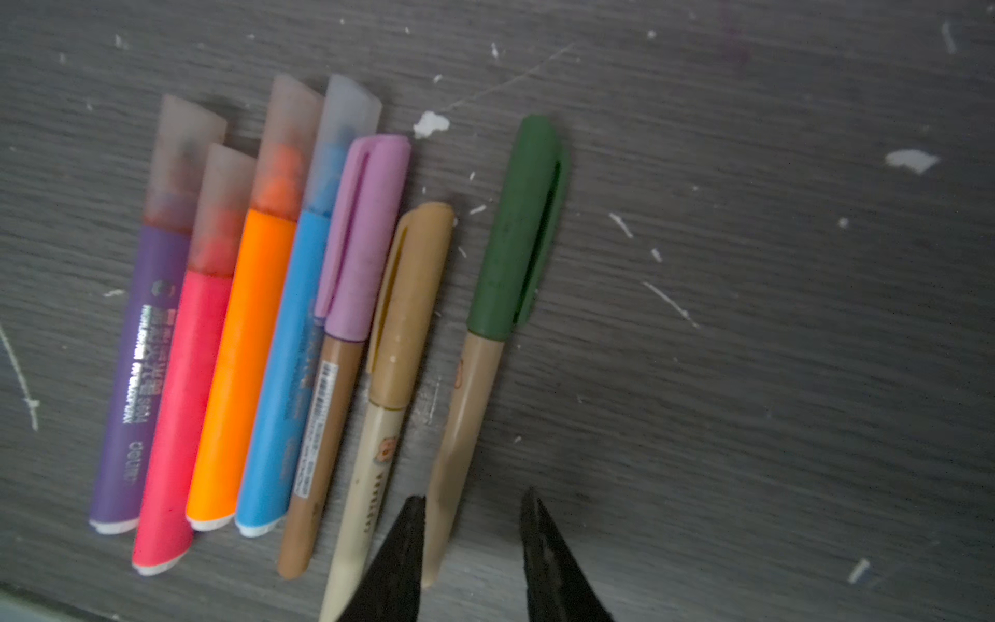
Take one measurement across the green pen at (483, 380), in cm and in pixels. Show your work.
True size ≈ 14.0 cm
Edge pixels: (430, 585), (551, 124)
Size in pixels = √((551 - 430)² + (585 - 124)²) = 477 px
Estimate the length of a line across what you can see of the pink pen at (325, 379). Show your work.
True size ≈ 13.5 cm
Edge pixels: (280, 574), (383, 134)
Size in pixels = √((383 - 280)² + (574 - 134)²) = 452 px
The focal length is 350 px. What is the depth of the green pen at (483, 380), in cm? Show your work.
Depth = focal length × true size / size in pixels = 350 × 14.0 / 477 = 10.3 cm
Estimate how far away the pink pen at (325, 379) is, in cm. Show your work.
Depth = focal length × true size / size in pixels = 350 × 13.5 / 452 = 10.5 cm
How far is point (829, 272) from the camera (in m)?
0.101
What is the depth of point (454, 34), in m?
0.104
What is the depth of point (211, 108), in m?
0.113
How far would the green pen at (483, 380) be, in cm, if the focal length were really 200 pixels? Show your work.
Depth = focal length × true size / size in pixels = 200 × 14.0 / 477 = 5.9 cm
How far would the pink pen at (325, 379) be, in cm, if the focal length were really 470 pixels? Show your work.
Depth = focal length × true size / size in pixels = 470 × 13.5 / 452 = 14.0 cm
